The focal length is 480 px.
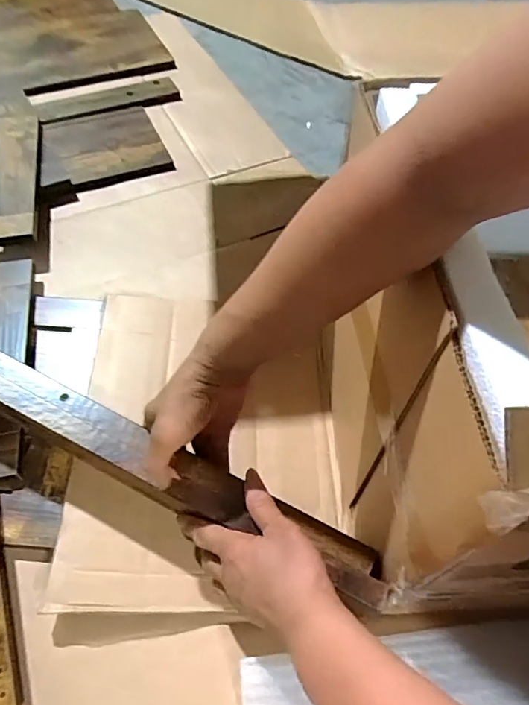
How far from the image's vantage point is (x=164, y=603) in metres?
0.410

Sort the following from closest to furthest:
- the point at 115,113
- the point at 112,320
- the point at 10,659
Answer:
the point at 10,659 → the point at 112,320 → the point at 115,113

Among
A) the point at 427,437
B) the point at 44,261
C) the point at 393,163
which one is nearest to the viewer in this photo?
the point at 393,163

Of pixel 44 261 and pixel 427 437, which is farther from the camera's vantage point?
pixel 44 261

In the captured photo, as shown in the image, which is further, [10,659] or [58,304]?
[58,304]

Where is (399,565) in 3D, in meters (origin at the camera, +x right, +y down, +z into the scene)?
(0.094, 0.148, 0.329)

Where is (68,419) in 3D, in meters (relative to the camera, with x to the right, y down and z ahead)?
(-0.172, 0.058, 0.415)

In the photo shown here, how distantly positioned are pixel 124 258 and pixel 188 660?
503 millimetres

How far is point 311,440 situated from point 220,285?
24.9 centimetres

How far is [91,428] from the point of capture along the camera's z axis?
16.19 inches

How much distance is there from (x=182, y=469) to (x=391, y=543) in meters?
0.174

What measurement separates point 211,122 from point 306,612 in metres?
0.861

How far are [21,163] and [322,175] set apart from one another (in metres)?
0.475

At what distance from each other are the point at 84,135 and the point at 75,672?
794mm

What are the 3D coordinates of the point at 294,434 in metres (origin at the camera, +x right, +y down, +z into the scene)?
(0.033, 0.090, 0.517)

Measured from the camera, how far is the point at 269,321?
312 mm

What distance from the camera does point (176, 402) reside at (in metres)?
0.349

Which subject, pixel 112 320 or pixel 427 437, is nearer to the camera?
pixel 427 437

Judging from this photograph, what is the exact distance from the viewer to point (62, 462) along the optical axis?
0.476 meters

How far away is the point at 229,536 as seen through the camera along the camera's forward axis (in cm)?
35.2

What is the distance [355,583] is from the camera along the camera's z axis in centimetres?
36.3

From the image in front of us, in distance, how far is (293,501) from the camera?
18.65 inches

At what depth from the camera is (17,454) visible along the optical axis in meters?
0.467
